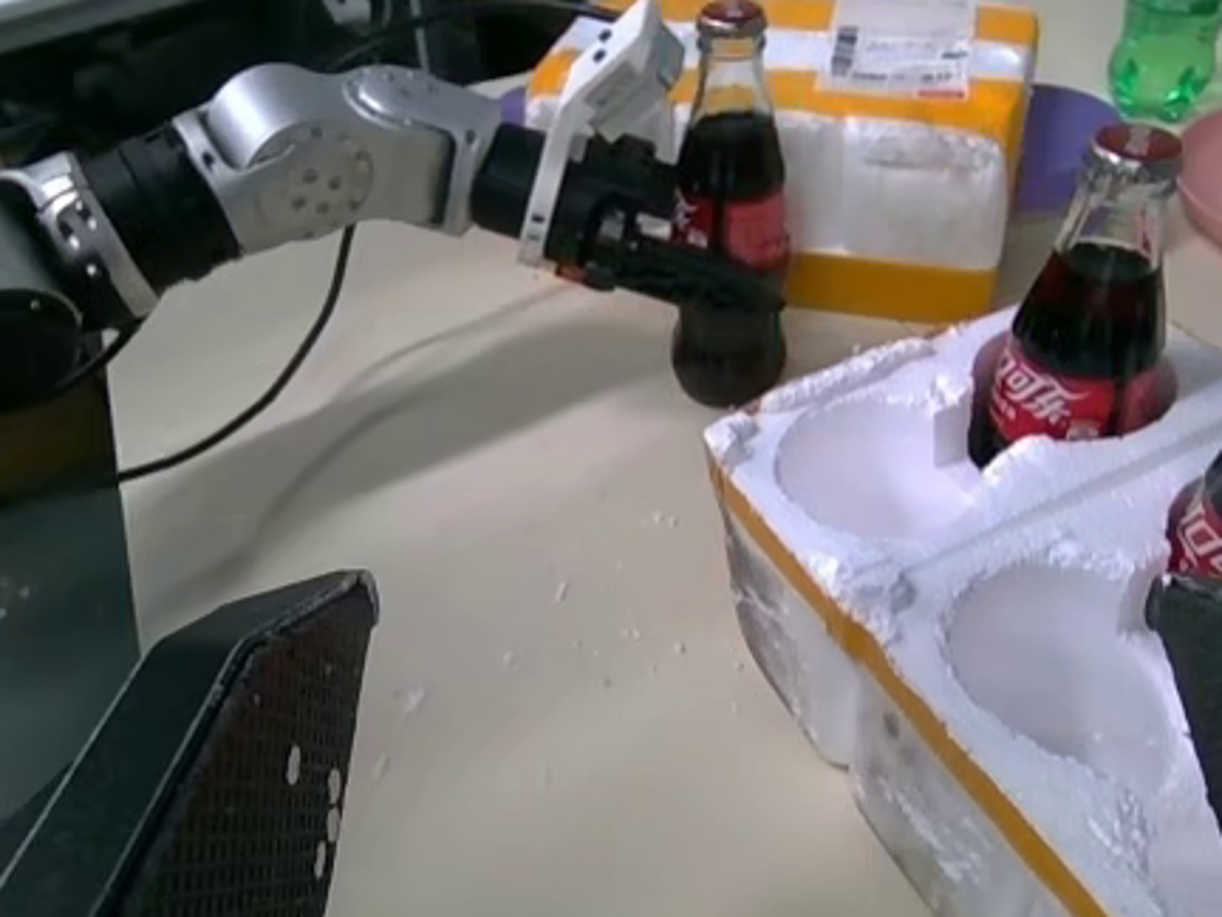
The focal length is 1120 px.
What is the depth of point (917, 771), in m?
0.310
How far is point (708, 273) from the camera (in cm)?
47.3
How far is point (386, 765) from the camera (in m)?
0.407
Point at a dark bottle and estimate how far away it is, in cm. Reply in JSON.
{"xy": [1079, 358], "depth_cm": 34.9}
